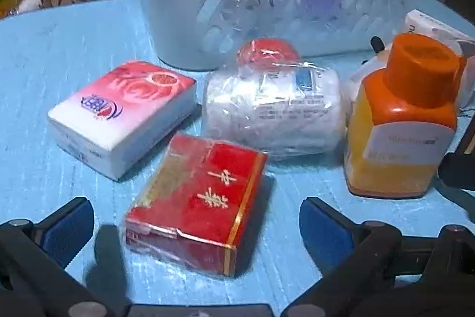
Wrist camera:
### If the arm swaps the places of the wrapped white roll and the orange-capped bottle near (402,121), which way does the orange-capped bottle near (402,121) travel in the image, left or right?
left

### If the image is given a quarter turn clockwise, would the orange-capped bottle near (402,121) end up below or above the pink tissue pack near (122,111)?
below

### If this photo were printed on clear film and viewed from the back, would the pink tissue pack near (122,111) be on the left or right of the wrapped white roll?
right

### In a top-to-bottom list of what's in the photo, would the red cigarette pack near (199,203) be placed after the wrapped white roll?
yes

